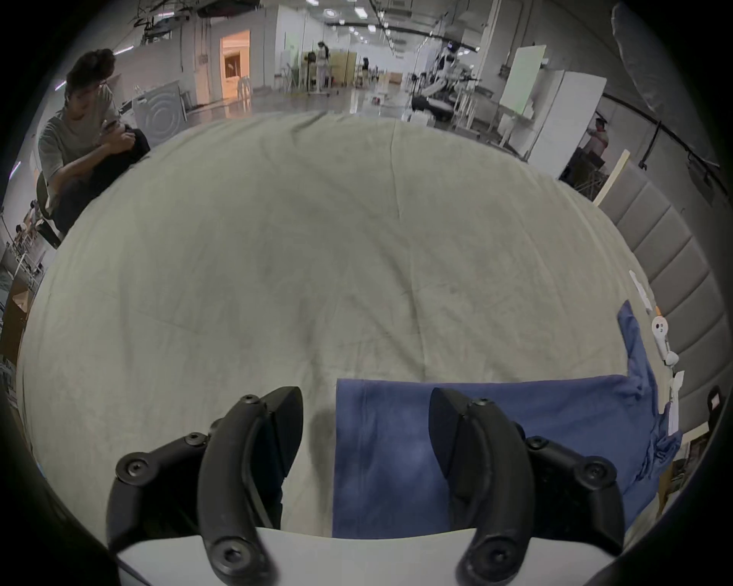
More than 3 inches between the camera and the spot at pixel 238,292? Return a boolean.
true
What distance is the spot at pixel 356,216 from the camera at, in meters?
Estimated at 0.228 meters.
